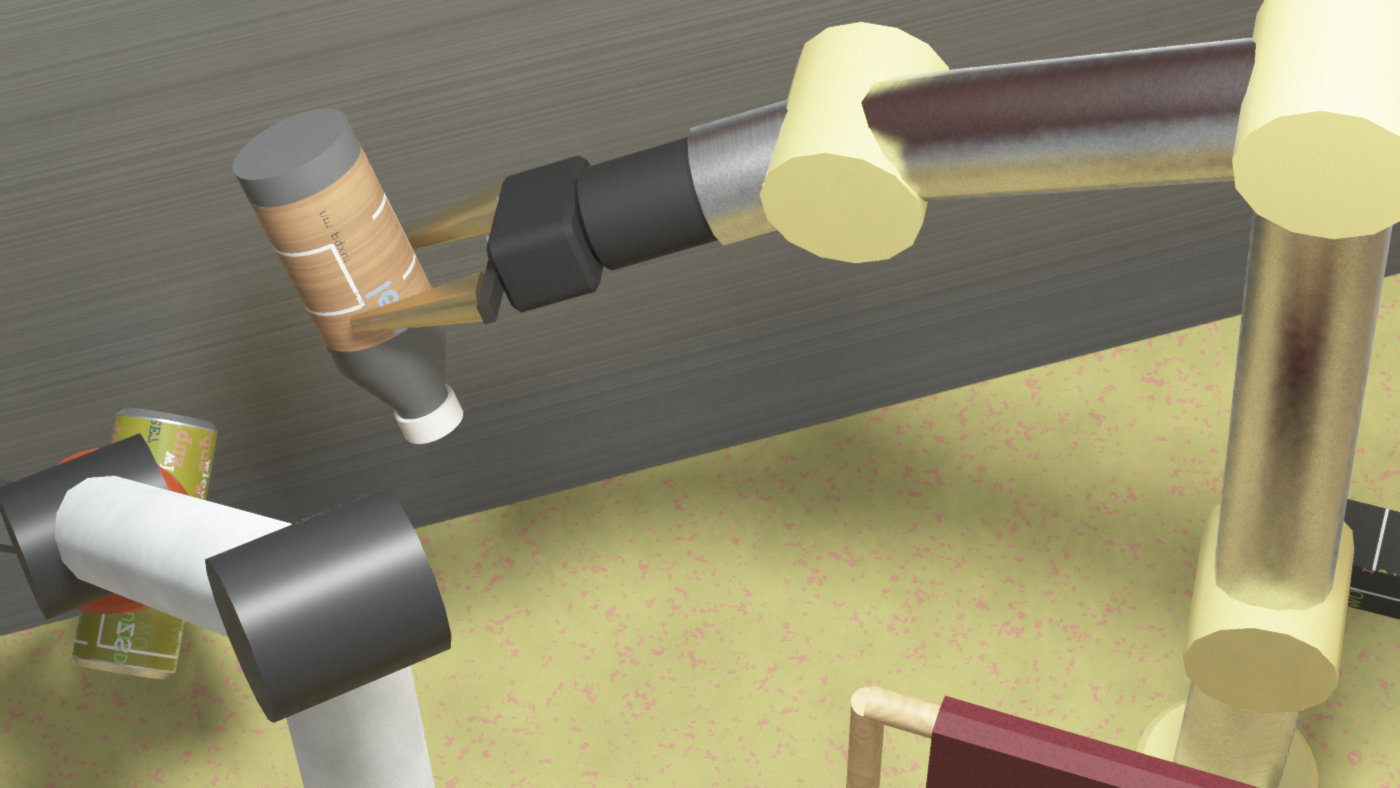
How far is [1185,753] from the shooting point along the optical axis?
1.562 meters

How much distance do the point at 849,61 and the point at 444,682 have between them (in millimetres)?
482

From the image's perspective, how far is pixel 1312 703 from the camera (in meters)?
1.455

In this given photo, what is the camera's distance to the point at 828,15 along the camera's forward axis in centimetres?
157.6

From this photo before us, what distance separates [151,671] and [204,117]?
0.287 meters

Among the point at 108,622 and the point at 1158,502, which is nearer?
the point at 108,622

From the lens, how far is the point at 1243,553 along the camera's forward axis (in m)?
1.400

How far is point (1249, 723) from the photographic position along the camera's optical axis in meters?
1.503

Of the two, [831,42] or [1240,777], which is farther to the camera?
[1240,777]

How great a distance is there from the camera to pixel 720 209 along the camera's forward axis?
1360 mm

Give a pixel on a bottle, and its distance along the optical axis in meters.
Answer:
(348,262), 1.392 meters

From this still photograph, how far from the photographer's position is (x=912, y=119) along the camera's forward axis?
4.295 ft

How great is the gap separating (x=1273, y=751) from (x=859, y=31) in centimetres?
43.2

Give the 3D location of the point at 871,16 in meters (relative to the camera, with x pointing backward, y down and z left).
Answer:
(-1.586, -0.193, -0.088)

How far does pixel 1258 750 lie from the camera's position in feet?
5.001

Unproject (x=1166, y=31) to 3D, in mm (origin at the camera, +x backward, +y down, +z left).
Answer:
(-1669, -195, -251)

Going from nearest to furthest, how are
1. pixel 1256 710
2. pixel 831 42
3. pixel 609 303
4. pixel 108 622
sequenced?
pixel 831 42 < pixel 1256 710 < pixel 108 622 < pixel 609 303

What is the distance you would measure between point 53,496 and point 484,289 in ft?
0.721
